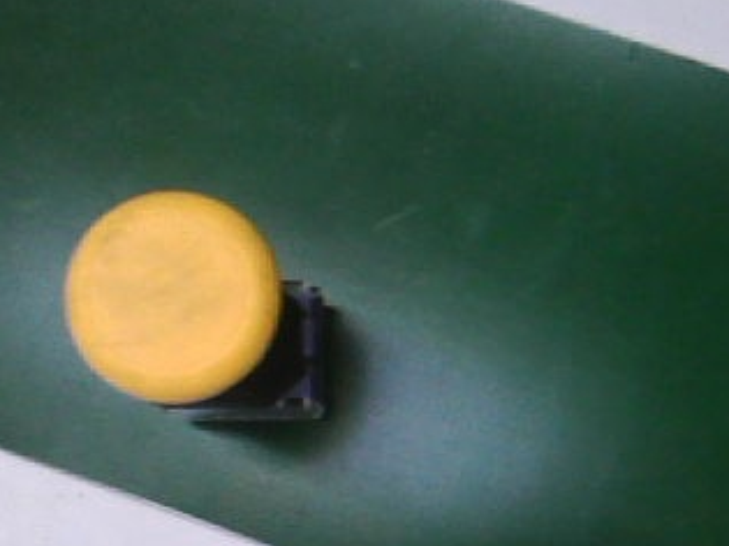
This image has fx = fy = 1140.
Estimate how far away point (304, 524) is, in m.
0.269
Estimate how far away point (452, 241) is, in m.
0.275
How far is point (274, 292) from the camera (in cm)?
18.9
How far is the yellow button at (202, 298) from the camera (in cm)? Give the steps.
Actual span ≈ 3.5 cm
Edges: (65, 298), (281, 298)
Span in pixels = 281 - 65 = 216 px
Distance from the camera = focal length * actual span / span in pixels = 1140 * 3.5 / 216 = 18.5 cm
